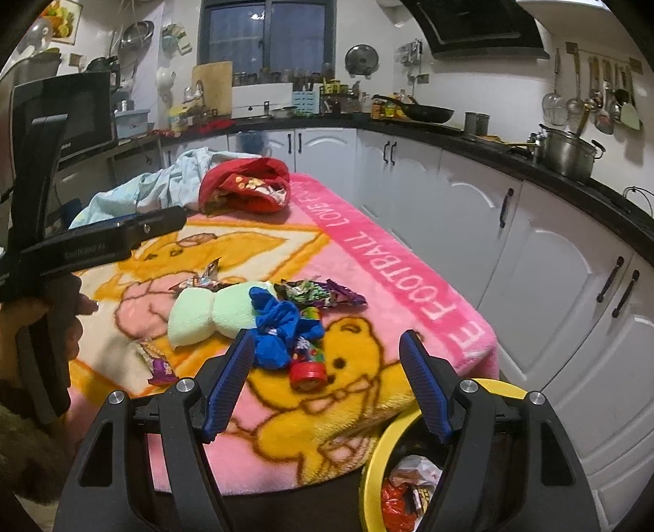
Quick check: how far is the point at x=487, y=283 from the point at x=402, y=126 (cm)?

84.4 centimeters.

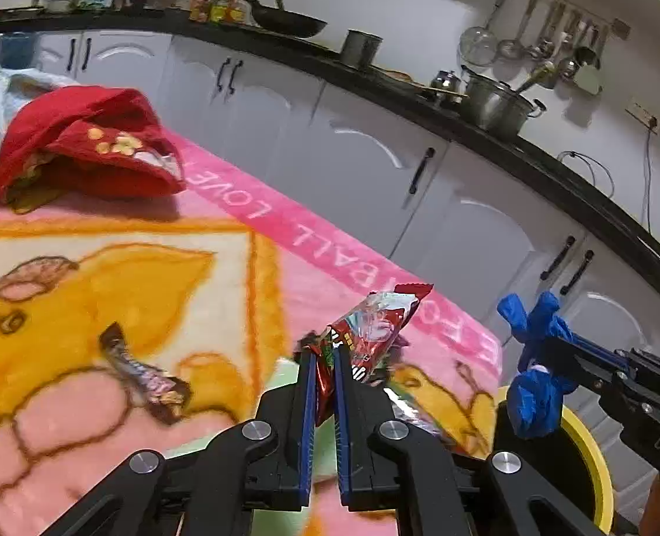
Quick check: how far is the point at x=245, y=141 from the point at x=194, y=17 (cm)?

104.8 centimeters.

